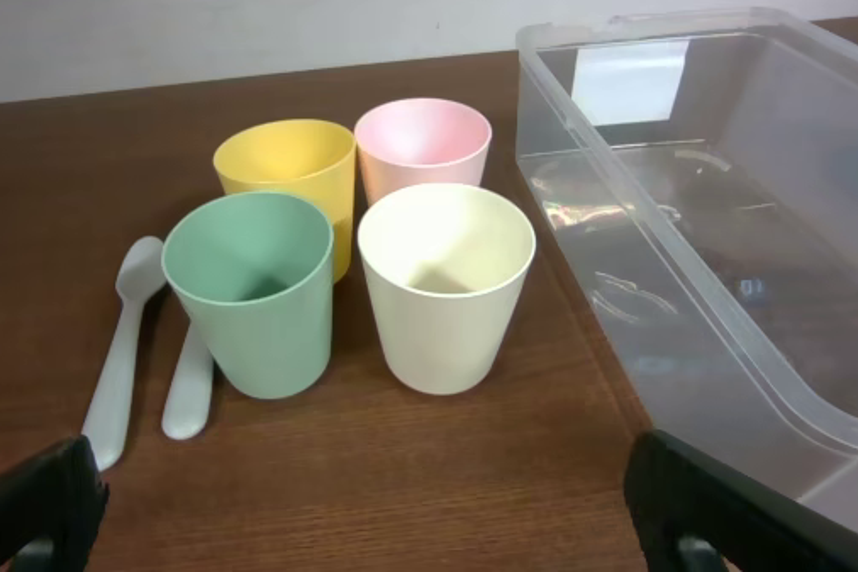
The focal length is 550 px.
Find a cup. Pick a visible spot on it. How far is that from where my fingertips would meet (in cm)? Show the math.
Where the fingertips would meet: pixel (364, 463), depth ≈ 9.5 cm
Cup: pixel (250, 248), depth ≈ 27.9 cm
Ahead = object depth − fingertip depth = 27.9 − 9.5 = 18.4 cm
Right of the fingertips ≈ -6.0 cm
Down from the fingertips ≈ -4.4 cm
Straight-line distance = √(ahead² + right² + down²) = √(18.4² + (-6.0)² + (-4.4)²) = 19.8 cm
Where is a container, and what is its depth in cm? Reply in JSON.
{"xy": [713, 145], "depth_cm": 42.7}
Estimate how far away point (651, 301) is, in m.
0.238
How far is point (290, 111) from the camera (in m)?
0.518
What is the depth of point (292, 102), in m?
0.533
